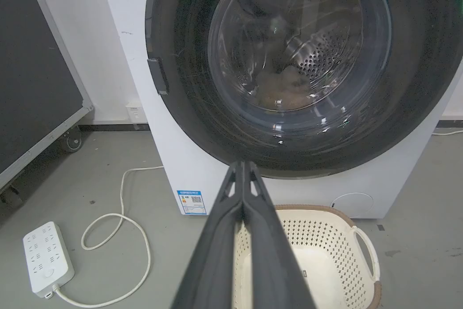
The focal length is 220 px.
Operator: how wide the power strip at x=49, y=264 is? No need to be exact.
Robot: That'd be about 112 millimeters.
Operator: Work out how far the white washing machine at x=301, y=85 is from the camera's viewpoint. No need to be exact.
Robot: I'd estimate 437 millimeters.
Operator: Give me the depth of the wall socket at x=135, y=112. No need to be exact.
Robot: The wall socket at x=135, y=112 sits about 1082 millimeters away.
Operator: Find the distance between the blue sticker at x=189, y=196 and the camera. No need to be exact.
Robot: Maybe 619 millimeters.
